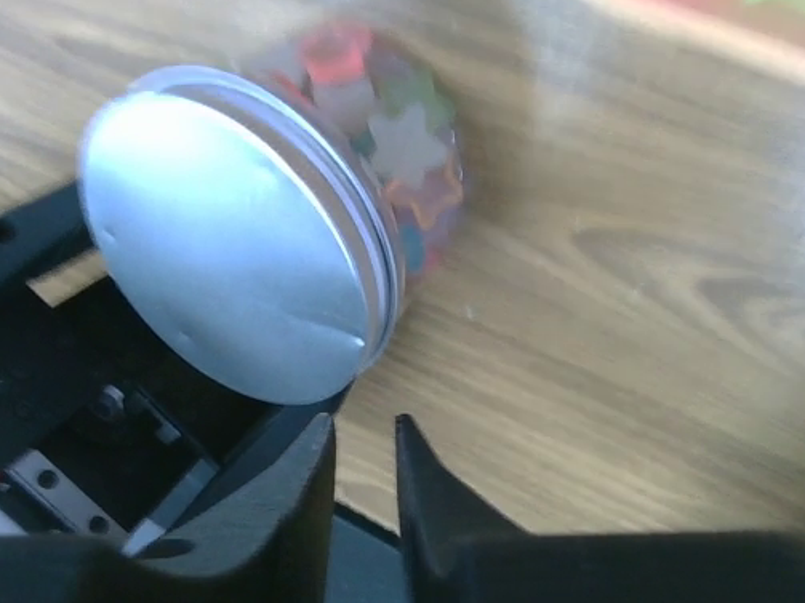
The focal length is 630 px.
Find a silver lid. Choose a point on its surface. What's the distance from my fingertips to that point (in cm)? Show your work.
Where the fingertips would meet: pixel (362, 427), depth ≈ 14.9 cm
Silver lid: pixel (244, 237), depth ≈ 13.6 cm
Forward = object depth - fingertip depth = 13.6 - 14.9 = -1.3 cm
Right of the fingertips ≈ -2.5 cm
Down from the fingertips ≈ -4.3 cm
Straight-line distance = √(forward² + right² + down²) = √((-1.3)² + (-2.5)² + (-4.3)²) = 5.1 cm
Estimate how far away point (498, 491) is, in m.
0.255
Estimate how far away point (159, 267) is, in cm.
15.6
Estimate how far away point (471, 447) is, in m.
0.247
